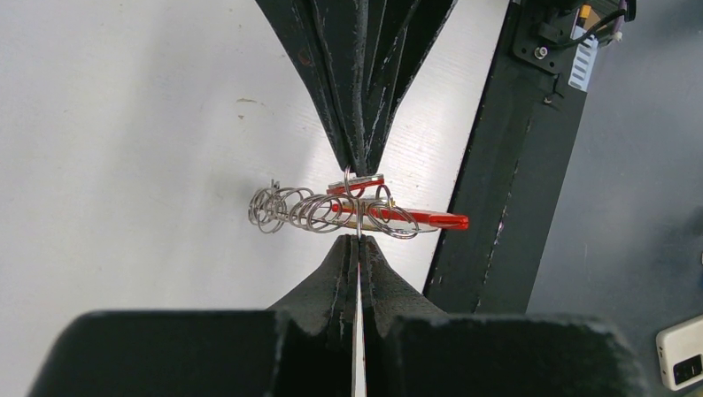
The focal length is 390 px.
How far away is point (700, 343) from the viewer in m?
0.503

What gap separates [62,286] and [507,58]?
1.645ft

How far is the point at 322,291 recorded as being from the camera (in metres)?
0.090

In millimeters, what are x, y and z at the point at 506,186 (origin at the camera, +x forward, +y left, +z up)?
(437, -179, 14)

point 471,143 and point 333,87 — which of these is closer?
point 333,87

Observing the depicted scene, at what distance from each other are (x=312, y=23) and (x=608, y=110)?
19.39 inches

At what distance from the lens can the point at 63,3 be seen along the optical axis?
335 millimetres

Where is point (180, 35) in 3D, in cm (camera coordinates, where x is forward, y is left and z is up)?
(35.6, 15.8, 15.0)

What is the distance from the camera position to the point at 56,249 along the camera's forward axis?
34.0 centimetres

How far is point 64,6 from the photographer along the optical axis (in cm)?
33.6

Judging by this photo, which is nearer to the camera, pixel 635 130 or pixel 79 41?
pixel 79 41

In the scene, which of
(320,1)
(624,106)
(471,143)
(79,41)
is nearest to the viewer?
(320,1)

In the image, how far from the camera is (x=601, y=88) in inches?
18.27

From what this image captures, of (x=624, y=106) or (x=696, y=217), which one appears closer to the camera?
(x=624, y=106)

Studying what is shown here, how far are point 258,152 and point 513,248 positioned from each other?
0.303m

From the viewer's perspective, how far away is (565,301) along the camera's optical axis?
46.1 centimetres

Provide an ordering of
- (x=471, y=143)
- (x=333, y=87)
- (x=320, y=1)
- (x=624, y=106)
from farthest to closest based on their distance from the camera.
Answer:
(x=624, y=106) > (x=471, y=143) > (x=333, y=87) > (x=320, y=1)

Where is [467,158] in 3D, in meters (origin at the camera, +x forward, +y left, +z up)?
(0.426, -0.129, 0.045)

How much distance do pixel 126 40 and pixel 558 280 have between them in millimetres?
526

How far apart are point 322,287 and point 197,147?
312 mm

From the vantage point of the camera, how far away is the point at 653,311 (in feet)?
1.622

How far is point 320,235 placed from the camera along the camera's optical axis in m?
0.390

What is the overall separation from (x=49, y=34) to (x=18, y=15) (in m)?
0.025
